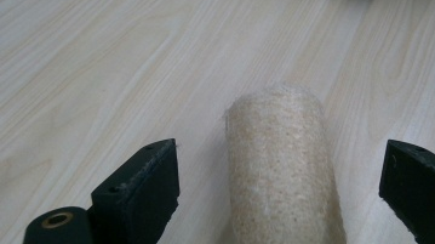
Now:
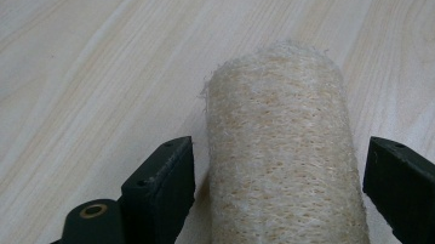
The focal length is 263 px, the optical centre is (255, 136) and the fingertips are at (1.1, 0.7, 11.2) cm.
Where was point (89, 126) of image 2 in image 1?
[132, 143]
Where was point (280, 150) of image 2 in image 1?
[278, 153]
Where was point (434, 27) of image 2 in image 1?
[396, 68]
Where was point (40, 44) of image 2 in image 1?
[95, 80]
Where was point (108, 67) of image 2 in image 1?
[146, 98]
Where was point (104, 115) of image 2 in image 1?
[144, 135]
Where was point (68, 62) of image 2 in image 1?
[116, 94]
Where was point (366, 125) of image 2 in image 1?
[345, 141]
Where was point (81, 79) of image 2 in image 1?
[126, 107]
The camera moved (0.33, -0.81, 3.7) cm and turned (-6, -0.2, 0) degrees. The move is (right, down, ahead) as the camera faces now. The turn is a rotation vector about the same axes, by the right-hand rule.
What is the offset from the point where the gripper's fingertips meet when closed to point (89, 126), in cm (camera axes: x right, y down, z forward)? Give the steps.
In image 1: (132, 143)
Lens distortion: small
Without the rotation = (132, 143) rotated by (6, 0.2, 0) degrees = (133, 115)
Parallax in x = 133 - 89 = 44 px
Pixels from centre = 133 - 255 = -122 px
Depth = (focal length × move right - pixels from centre × move ahead) / parallax = (263 × 0.33 - (-122) × 3.7) / 44 = (86.79 - (-451.4)) / 44 = 538.19 / 44 = 12.2 cm
Right of the camera = (x - centre x) × depth / focal length = (89 - 255) × 12.2 / 263 = -7.7 cm
Down from the camera = (y - centre y) × depth / focal length = (126 - 136) × 12.2 / 263 = -0.5 cm
Offset = (right, down, depth) - fingertips = (-7.7, -0.5, 12.2) - (1.1, 0.7, 11.2) = (-8.8, -1.2, 1.0) cm
If I closed now, would that point be between the fingertips? no
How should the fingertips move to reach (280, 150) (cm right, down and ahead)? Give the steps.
In image 1: (278, 153)
Lens distortion: small
Without the rotation = (278, 153) rotated by (6, 0.2, 0) degrees = (279, 125)
Parallax in y = 125 - 150 = -25 px
Pixels from centre = 125 - 136 = -11 px
Depth = (focal length × move down - pixels from centre × move ahead) / parallax = (263 × (-0.81) - (-11) × 3.7) / (-25) = (-213.03 - (-40.7)) / (-25) = -172.33 / (-25) = 6.9 cm
Right of the camera = (x - centre x) × depth / focal length = (280 - 255) × 6.9 / 263 = 0.7 cm
Down from the camera = (y - centre y) × depth / focal length = (150 - 136) × 6.9 / 263 = 0.4 cm
Offset = (right, down, depth) - fingertips = (0.7, 0.4, 6.9) - (1.1, 0.7, 11.2) = (-0.4, -0.3, -4.3) cm
If I closed now, would that point be between the fingertips? maybe
